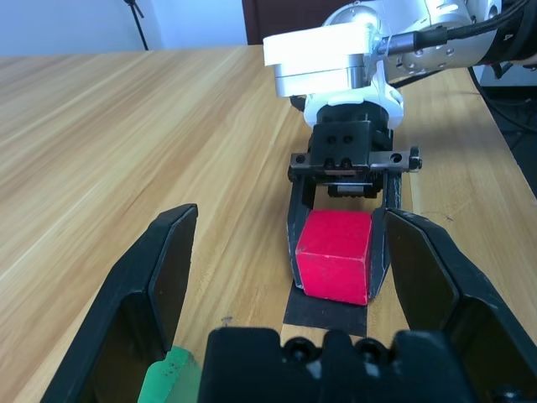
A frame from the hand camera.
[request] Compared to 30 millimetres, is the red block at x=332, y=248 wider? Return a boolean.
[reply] true
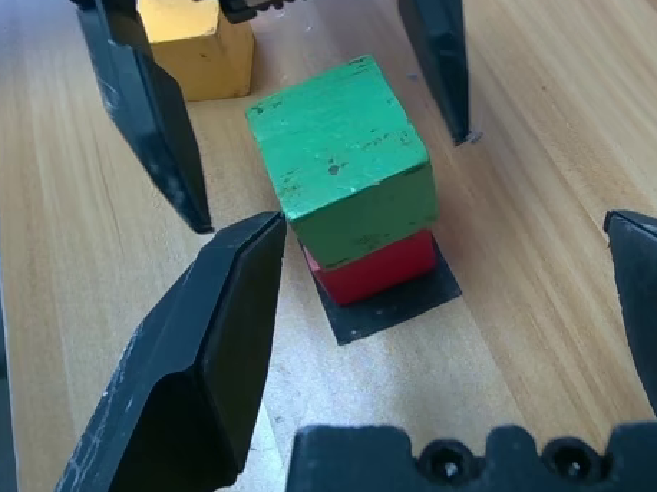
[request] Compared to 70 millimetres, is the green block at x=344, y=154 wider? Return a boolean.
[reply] false
